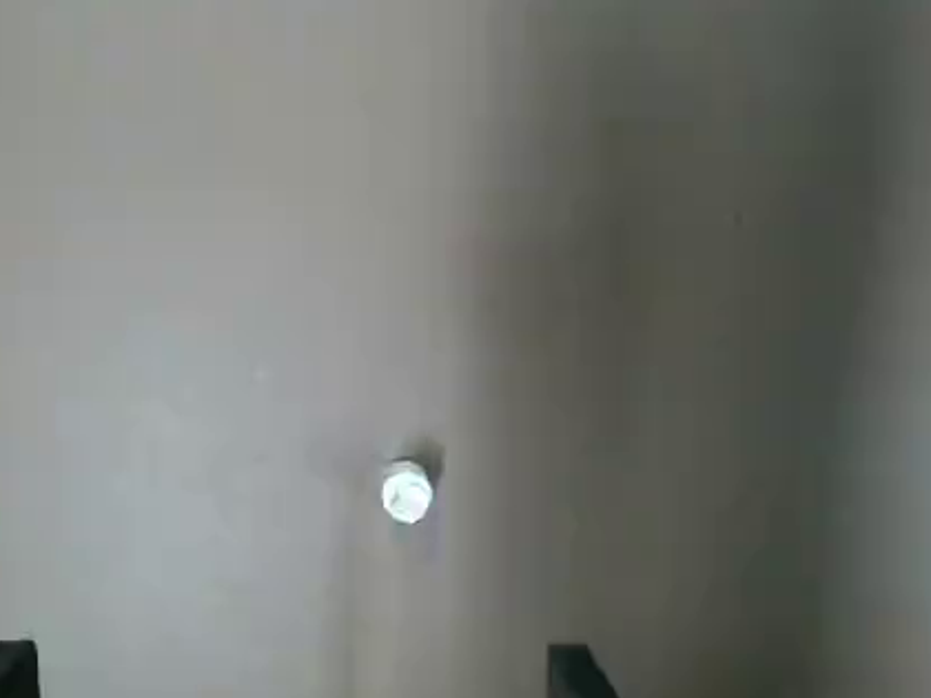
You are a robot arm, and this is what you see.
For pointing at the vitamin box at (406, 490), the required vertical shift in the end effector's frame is down.
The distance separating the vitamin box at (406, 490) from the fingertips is 41.4 centimetres.
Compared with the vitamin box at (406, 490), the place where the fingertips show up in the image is lower.
